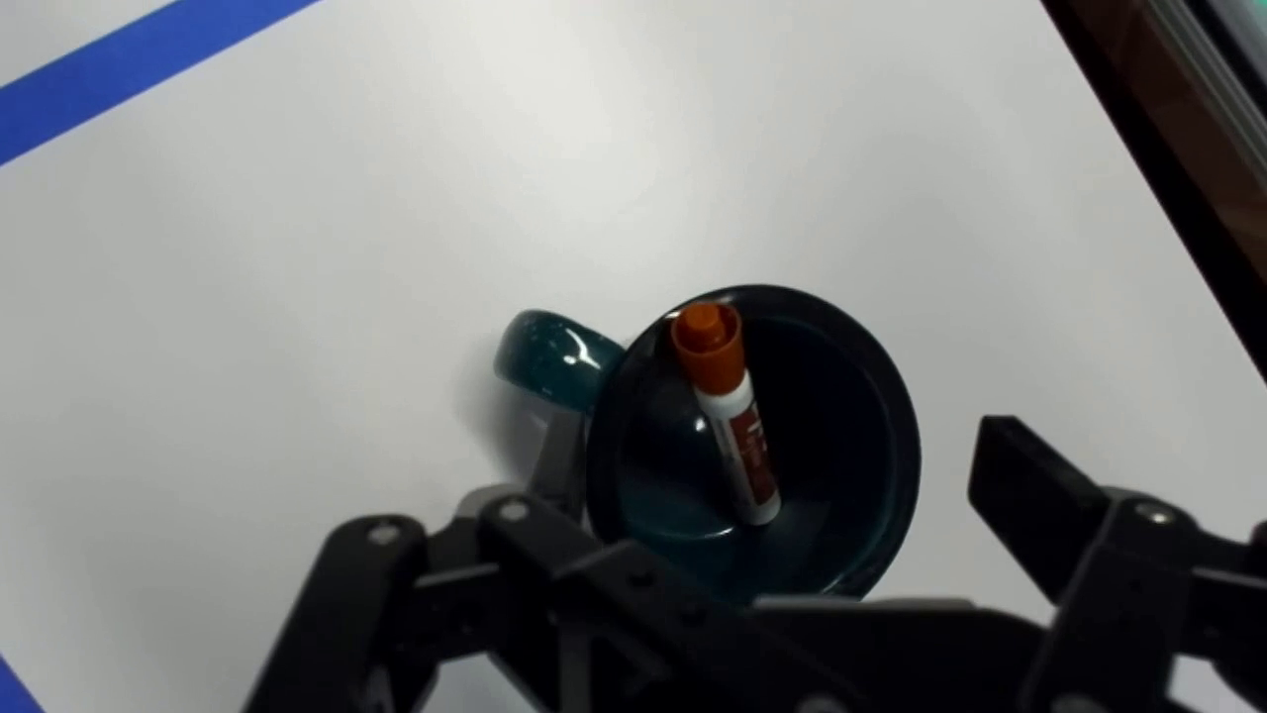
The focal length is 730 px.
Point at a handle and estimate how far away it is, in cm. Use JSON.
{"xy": [555, 358], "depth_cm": 21.7}
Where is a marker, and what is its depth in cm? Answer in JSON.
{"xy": [738, 425], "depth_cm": 21.8}
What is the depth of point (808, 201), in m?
0.305
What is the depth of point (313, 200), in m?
0.270
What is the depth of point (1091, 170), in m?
0.334
